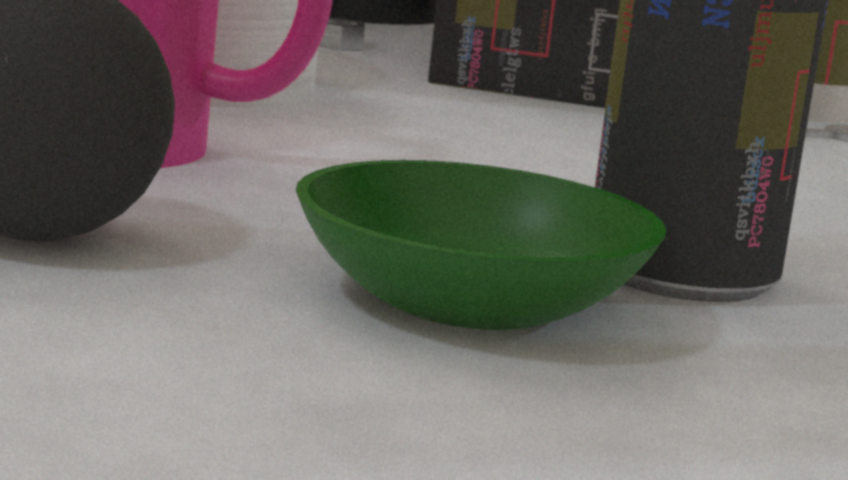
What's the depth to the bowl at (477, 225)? 20.0 inches.
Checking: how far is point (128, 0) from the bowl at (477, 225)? 5.0 inches.
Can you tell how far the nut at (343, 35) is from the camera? 31.5 inches.
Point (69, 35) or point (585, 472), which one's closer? Point (585, 472).
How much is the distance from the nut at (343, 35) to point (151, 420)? 17.3 inches.
